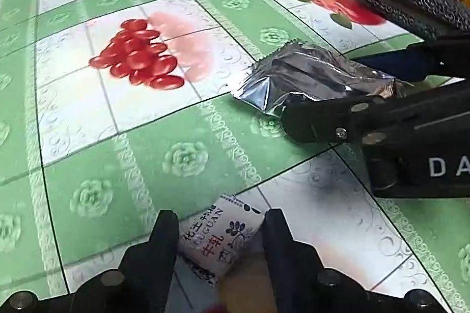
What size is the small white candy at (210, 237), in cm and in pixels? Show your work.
Physical size ≈ 3.0 cm
Edges: (191, 262), (241, 200)
Apparent size = √((241 - 191)² + (262 - 200)²) = 80 px
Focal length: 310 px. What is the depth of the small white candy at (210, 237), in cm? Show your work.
Depth = focal length × physical size / apparent size = 310 × 3.0 / 80 = 11.6 cm
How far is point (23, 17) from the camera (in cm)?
25.7
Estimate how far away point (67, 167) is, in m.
0.147
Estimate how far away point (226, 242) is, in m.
0.108
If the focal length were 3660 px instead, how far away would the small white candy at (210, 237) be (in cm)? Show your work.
Depth = focal length × physical size / apparent size = 3660 × 3.0 / 80 = 137.2 cm
